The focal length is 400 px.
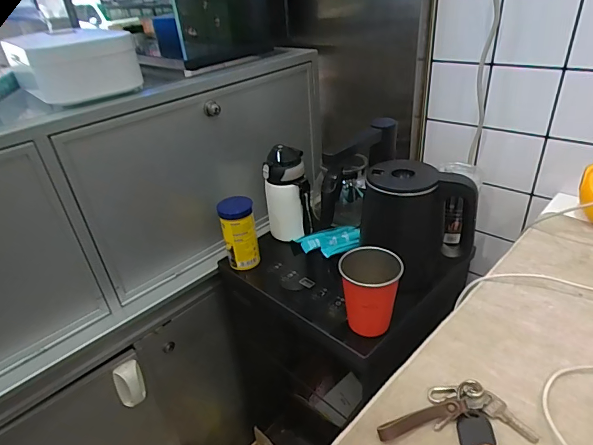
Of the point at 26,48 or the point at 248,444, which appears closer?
the point at 26,48

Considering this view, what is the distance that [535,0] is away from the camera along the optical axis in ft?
1.87

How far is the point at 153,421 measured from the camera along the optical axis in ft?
2.92

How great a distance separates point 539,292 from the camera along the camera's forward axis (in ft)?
1.49

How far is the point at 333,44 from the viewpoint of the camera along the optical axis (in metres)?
0.77

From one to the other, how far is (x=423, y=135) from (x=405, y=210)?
256 millimetres

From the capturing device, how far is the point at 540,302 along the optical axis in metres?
0.44

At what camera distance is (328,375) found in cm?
114.6

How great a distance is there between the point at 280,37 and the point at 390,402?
682 millimetres

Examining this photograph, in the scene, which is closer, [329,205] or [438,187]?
[438,187]

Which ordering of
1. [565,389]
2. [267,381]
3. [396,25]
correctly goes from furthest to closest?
1. [267,381]
2. [396,25]
3. [565,389]

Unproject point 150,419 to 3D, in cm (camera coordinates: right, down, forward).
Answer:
(-32.2, 43.5, 88.1)

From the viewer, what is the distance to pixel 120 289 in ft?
2.17

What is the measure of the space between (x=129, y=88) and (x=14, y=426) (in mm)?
554

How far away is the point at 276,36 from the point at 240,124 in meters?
0.21

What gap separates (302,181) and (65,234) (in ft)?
1.20

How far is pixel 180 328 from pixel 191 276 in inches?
4.58

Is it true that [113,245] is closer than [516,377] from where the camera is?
No

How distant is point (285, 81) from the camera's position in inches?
30.21

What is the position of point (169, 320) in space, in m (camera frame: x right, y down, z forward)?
(-0.237, 0.183, 0.751)

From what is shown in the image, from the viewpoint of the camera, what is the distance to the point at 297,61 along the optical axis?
0.77m

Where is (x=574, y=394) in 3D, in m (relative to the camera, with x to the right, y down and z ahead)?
(0.238, 0.147, 0.343)

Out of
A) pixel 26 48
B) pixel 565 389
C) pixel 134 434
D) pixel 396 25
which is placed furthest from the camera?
pixel 134 434
